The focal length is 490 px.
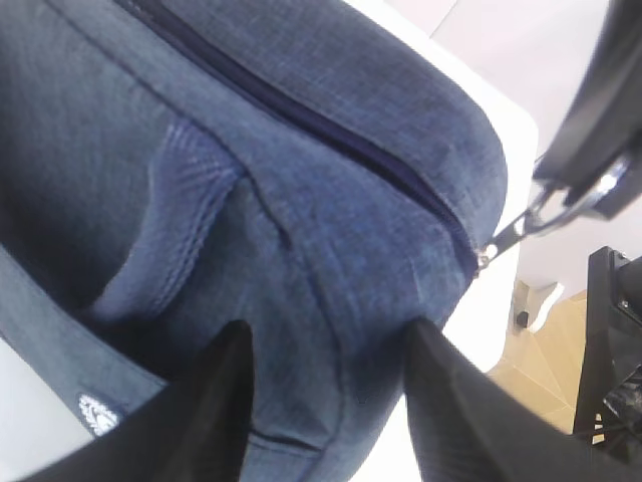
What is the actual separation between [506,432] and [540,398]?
1.940 meters

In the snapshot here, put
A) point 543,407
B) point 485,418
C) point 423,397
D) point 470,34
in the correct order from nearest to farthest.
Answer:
point 485,418 → point 423,397 → point 470,34 → point 543,407

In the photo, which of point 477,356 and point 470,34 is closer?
point 477,356

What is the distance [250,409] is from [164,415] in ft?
0.122

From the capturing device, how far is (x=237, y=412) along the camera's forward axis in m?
0.099

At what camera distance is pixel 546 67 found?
906 millimetres

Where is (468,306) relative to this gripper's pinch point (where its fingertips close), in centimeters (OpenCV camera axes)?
(13.6, 4.2, 34.4)

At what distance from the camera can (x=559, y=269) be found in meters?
1.792

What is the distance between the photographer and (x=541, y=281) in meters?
1.908

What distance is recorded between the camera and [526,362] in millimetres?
1843

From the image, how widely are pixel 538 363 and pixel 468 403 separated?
6.584 feet

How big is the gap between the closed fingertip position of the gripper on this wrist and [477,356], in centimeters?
35.4

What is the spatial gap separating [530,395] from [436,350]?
1.891 m

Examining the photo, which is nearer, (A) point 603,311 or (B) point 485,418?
(B) point 485,418

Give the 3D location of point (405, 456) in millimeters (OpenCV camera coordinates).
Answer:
(58, 159, 341)

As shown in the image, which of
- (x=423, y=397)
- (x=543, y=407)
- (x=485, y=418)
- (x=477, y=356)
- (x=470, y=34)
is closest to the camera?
(x=485, y=418)

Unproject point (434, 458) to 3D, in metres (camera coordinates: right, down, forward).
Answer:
(0.022, 0.045, 0.095)

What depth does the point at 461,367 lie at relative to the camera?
9.3cm

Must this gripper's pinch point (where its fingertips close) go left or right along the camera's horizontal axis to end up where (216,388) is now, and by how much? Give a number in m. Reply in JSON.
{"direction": "left", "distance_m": 0.021}

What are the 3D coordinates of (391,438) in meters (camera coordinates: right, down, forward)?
(0.049, 0.148, 0.343)

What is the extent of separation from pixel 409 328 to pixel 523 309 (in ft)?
6.734

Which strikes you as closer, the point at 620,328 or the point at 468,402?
the point at 468,402

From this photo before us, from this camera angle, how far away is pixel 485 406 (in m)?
0.080

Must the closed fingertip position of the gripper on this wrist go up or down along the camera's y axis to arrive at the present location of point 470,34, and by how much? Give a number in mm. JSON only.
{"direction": "up", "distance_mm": 355}

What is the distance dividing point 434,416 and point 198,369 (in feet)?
0.150

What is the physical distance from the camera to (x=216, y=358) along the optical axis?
0.095 metres

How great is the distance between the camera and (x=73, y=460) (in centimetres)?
6.5
